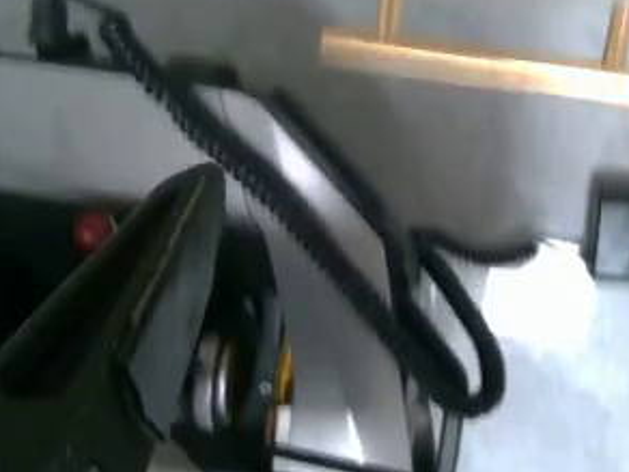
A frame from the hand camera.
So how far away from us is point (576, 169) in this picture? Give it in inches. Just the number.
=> 28
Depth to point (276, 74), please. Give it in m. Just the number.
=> 0.76
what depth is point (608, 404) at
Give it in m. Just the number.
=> 0.79
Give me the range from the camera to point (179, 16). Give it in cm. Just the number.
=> 79
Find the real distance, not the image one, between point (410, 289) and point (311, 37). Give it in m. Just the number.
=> 0.32
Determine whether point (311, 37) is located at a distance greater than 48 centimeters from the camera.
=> Yep.
